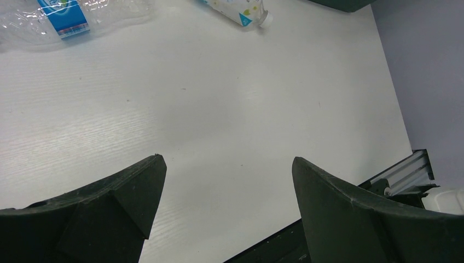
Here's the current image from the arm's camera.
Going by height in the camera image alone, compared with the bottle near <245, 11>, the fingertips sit lower.
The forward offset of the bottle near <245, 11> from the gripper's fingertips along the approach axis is 352mm.
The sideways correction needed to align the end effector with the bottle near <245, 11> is 20mm right.
